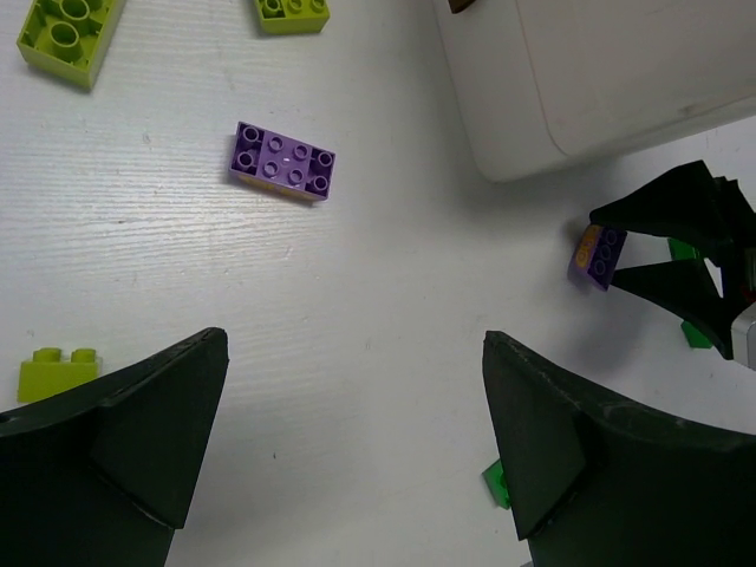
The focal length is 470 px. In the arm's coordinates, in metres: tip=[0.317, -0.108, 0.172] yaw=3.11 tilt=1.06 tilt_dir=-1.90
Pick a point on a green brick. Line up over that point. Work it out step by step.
Green brick: at (66, 34)
Spot straight below the gripper: (243, 338)
Gap right in the picture ≈ -0.103 m
Gap up in the picture ≈ 0.158 m
Picture right, in the arm's axes = (cos(yaw), sin(yaw)) = (cos(3.11), sin(3.11)) = (-1.000, 0.032)
Picture up, in the arm's axes = (-sin(yaw), cos(yaw)) = (-0.032, -1.000)
Move = gap right * picture right + gap up * picture up = -0.103 * (-1.000, 0.032) + 0.158 * (-0.032, -1.000) = (0.098, -0.161) m
New position = tip + move = (0.317, -0.108) + (0.098, -0.161) = (0.415, -0.269) m
Distance to move = sqrt(0.098^2 + (-0.161)^2) = 0.188 m
Lined up before the move (within 0.02 m)? 0.188 >= 0.02, so no
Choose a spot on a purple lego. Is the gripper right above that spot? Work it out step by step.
Purple lego: at (274, 162)
Spot straight below the gripper: (243, 338)
Gap right in the picture ≈ 0.009 m
Gap up in the picture ≈ 0.106 m
Picture right, in the arm's axes = (cos(yaw), sin(yaw)) = (cos(3.11), sin(3.11)) = (-1.000, 0.032)
Picture up, in the arm's axes = (-sin(yaw), cos(yaw)) = (-0.032, -1.000)
Move = gap right * picture right + gap up * picture up = 0.009 * (-1.000, 0.032) + 0.106 * (-0.032, -1.000) = (-0.012, -0.106) m
New position = tip + move = (0.317, -0.108) + (-0.012, -0.106) = (0.305, -0.214) m
Distance to move = sqrt((-0.012)^2 + (-0.106)^2) = 0.107 m
Lined up (within 0.02 m)? 0.107 >= 0.02, so no
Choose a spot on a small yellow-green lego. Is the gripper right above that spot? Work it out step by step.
Small yellow-green lego: at (49, 375)
Spot straight below the gripper: (243, 338)
Gap right in the picture ≈ -0.098 m
Gap up in the picture ≈ -0.018 m
Picture right, in the arm's axes = (cos(yaw), sin(yaw)) = (cos(3.11), sin(3.11)) = (-1.000, 0.032)
Picture up, in the arm's axes = (-sin(yaw), cos(yaw)) = (-0.032, -1.000)
Move = gap right * picture right + gap up * picture up = -0.098 * (-1.000, 0.032) + (-0.018) * (-0.032, -1.000) = (0.099, 0.015) m
New position = tip + move = (0.317, -0.108) + (0.099, 0.015) = (0.416, -0.093) m
Distance to move = sqrt(0.099^2 + 0.015^2) = 0.100 m
Lined up (within 0.02 m)? 0.100 >= 0.02, so no
